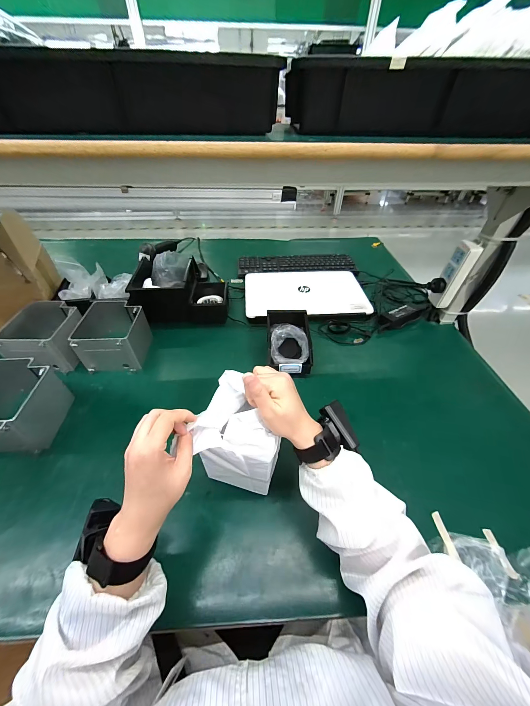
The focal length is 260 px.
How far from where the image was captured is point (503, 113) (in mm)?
366

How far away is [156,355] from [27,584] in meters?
0.458

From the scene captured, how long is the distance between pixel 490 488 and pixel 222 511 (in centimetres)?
45.5

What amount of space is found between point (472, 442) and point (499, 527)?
13.5cm

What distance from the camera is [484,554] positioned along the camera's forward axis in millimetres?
380

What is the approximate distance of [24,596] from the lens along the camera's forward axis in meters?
0.358

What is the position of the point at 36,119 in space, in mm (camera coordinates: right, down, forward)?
(-322, -329, 372)

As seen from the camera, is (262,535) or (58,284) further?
(58,284)

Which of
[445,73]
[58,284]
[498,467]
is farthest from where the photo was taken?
[58,284]

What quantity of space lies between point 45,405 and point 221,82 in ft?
1.996

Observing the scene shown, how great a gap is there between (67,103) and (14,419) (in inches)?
19.38

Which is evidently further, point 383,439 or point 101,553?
point 383,439

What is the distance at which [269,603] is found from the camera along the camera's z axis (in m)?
0.355

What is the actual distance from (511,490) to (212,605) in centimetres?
49.4

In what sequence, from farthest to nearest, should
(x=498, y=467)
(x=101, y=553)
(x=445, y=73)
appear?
1. (x=498, y=467)
2. (x=445, y=73)
3. (x=101, y=553)

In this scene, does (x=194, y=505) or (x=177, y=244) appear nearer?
(x=194, y=505)

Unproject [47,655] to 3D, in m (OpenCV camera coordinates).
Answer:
(-0.188, 0.262, 0.229)

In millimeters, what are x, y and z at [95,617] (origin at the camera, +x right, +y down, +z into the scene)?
(-162, 252, 252)

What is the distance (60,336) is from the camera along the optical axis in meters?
0.599

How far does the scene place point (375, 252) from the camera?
1103 mm

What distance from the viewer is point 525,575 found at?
0.369m

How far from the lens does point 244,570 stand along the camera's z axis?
379 mm

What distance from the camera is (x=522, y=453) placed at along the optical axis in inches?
18.01
